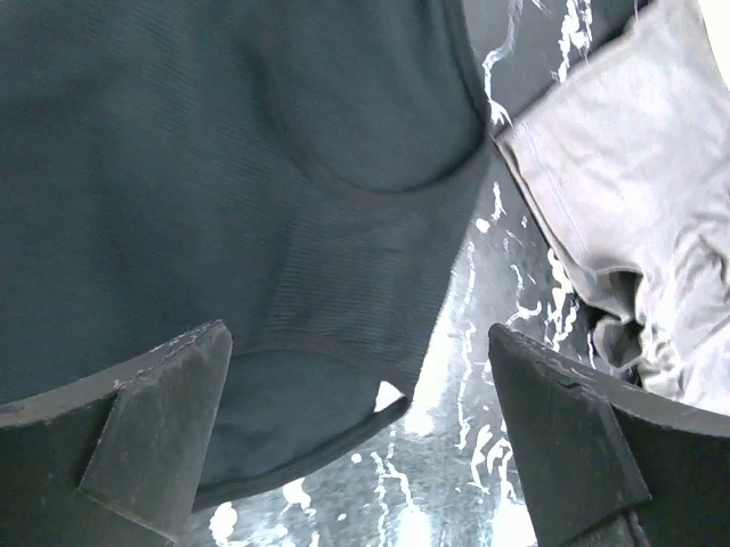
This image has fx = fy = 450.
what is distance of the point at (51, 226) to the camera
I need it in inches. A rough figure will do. approximately 6 in
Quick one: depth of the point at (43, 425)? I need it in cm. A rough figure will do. approximately 6 cm
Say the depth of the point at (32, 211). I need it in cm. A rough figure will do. approximately 15 cm
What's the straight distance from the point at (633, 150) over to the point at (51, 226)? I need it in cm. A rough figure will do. approximately 30 cm
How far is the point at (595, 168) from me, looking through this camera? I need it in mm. approximately 256 mm
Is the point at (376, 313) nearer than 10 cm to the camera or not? no
